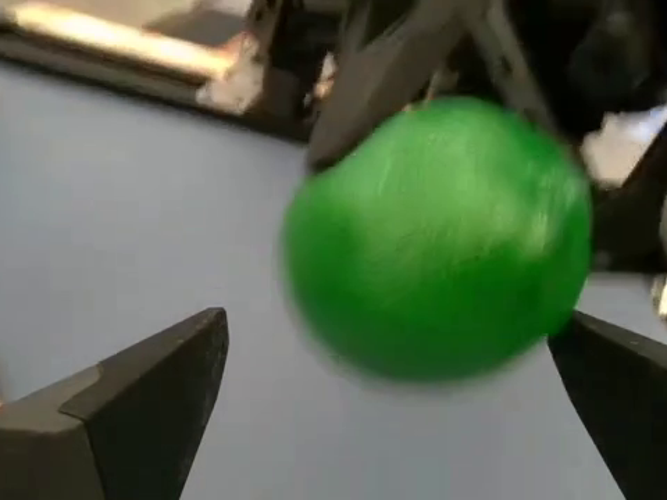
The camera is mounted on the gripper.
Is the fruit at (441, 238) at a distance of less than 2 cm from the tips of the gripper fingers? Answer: no
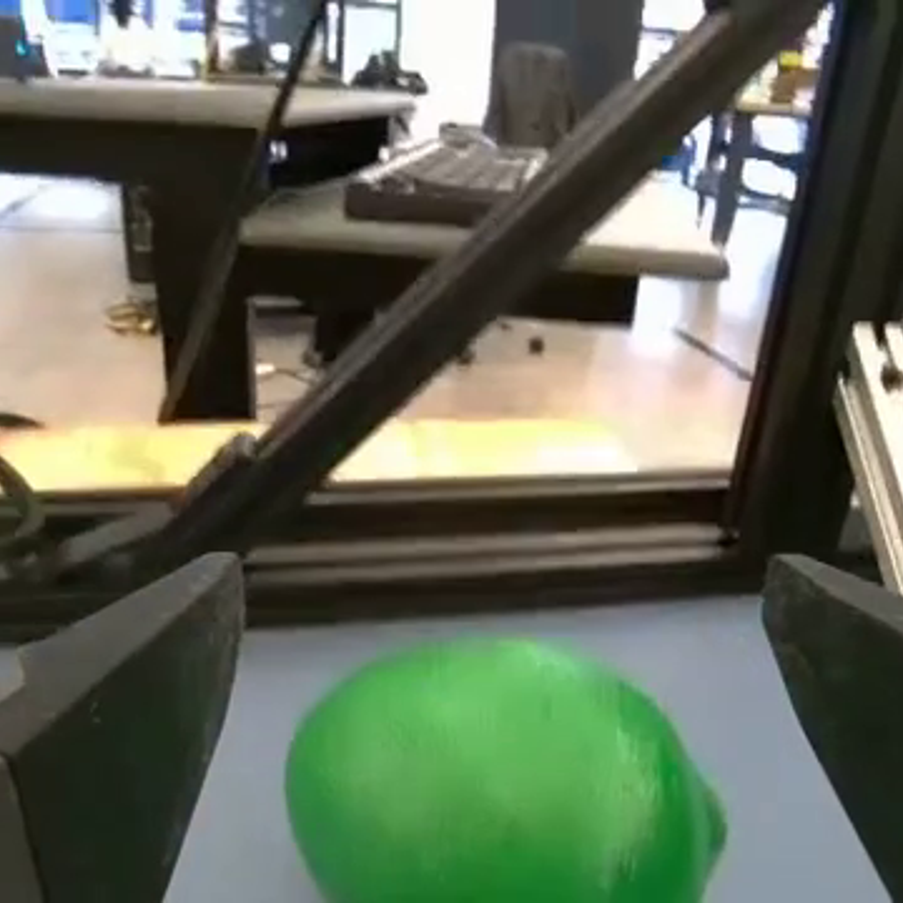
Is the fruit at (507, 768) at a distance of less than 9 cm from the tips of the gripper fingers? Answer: yes
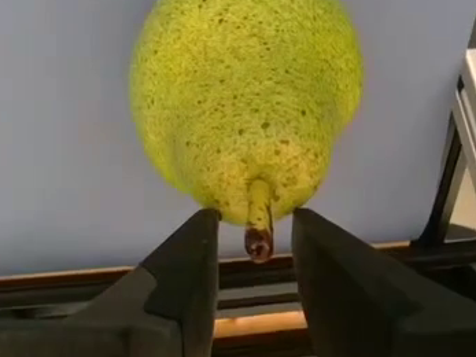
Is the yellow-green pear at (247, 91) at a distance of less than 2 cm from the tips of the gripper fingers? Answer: no
